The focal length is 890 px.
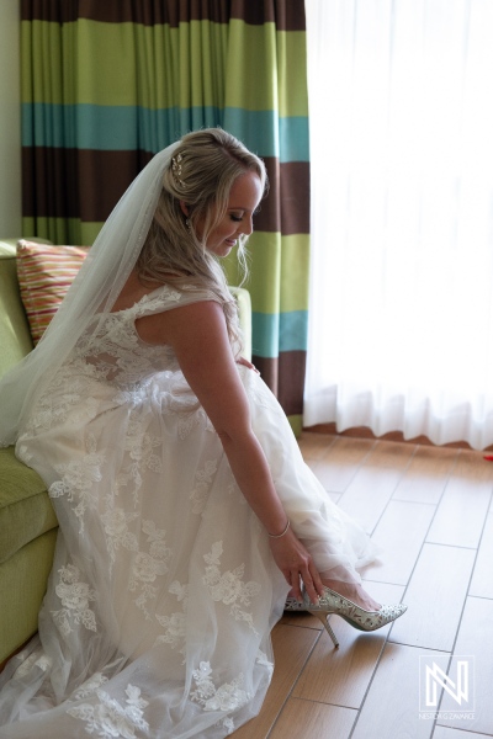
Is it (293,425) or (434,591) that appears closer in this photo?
(434,591)

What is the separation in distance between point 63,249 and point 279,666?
156 cm

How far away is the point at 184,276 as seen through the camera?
2.00 meters

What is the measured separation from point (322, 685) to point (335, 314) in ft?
6.08

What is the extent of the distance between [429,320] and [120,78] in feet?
4.94

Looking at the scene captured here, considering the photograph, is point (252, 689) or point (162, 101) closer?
point (252, 689)

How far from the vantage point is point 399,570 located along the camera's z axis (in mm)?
2479

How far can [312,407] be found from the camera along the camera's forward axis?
11.9 feet

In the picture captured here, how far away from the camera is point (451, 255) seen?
3.30 metres

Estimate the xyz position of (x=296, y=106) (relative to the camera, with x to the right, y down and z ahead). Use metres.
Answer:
(0.19, -0.99, 3.34)

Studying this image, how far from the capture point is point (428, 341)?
11.1ft

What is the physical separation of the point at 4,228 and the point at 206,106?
36.0 inches

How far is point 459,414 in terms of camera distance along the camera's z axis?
3422 mm

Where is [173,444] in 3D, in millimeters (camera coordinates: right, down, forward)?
(-171, 174, 2068)

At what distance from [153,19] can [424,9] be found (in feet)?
3.32

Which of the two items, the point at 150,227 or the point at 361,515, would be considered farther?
the point at 361,515

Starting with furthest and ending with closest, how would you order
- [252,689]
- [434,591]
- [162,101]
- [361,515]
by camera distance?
[162,101] → [361,515] → [434,591] → [252,689]

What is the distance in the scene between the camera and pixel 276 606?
2.08 meters

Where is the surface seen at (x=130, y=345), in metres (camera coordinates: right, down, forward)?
(-0.27, -0.06, 2.04)

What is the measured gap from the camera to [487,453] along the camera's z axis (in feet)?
11.3

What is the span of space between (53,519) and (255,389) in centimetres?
59

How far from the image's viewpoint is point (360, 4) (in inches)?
127

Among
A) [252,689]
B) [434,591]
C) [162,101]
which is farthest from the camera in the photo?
[162,101]
